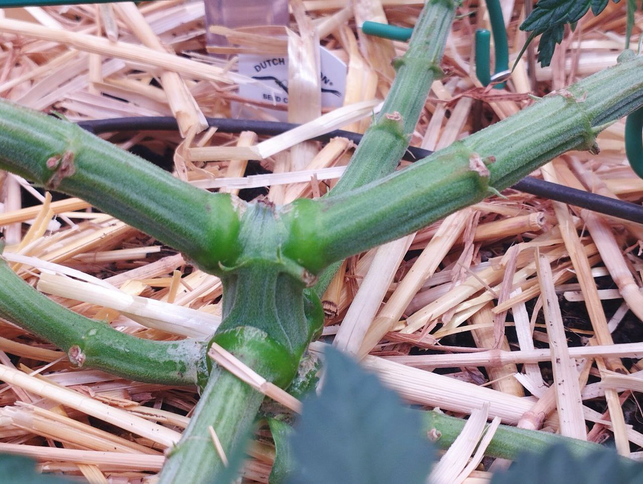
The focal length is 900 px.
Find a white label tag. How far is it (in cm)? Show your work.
Location: (280, 80)
Edges: (240, 73), (345, 82)
Apparent size = √((345 - 240)² + (82 - 73)²) = 105 px
Real size ≈ 3.9 cm
Depth = focal length · real size / apparent size = 900 · 3.9 / 105 = 33.4 cm
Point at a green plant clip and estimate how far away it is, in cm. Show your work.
Location: (386, 31)
Edges: (362, 26), (410, 35)
Apparent size = √((410 - 362)² + (35 - 26)²) = 49 px
Real size ≈ 1.8 cm
Depth = focal length · real size / apparent size = 900 · 1.8 / 49 = 33.1 cm
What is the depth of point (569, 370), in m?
0.247
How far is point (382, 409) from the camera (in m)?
0.156
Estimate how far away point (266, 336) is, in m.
0.206
